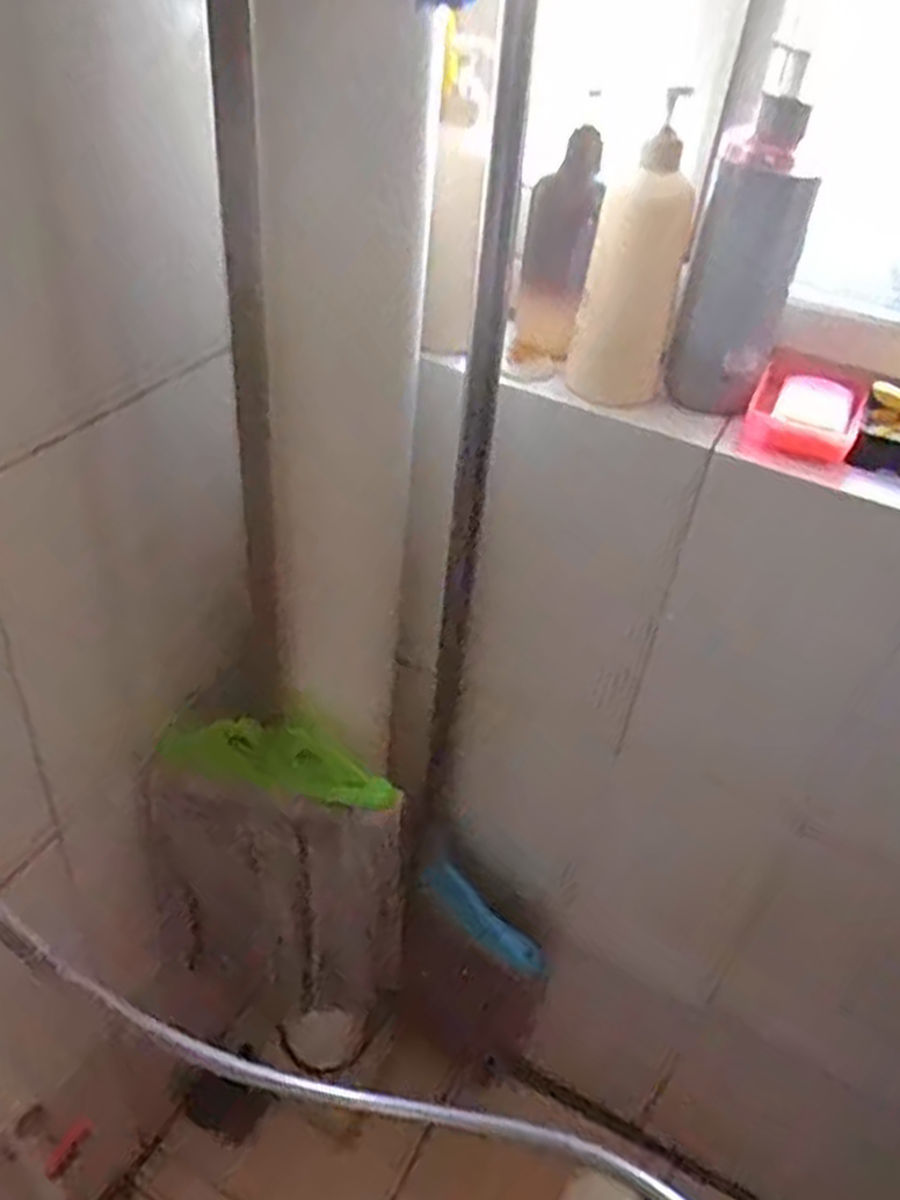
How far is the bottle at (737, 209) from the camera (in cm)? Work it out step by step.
Edges: (805, 49), (703, 414)
Actual size ≈ 26.7 cm
Size in pixels = sqrt((805 - 703)^2 + (414 - 49)^2) = 379 px
Focal length ≈ 930 px
Distance from the camera = focal length * actual size / size in pixels = 930 * 26.7 / 379 = 65.5 cm
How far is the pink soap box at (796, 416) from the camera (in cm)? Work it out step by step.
Edges: (750, 397), (861, 427)
Actual size ≈ 8.4 cm
Size in pixels = sqrt((861 - 750)^2 + (427 - 397)^2) = 115 px
Distance from the camera = focal length * actual size / size in pixels = 930 * 8.4 / 115 = 67.9 cm
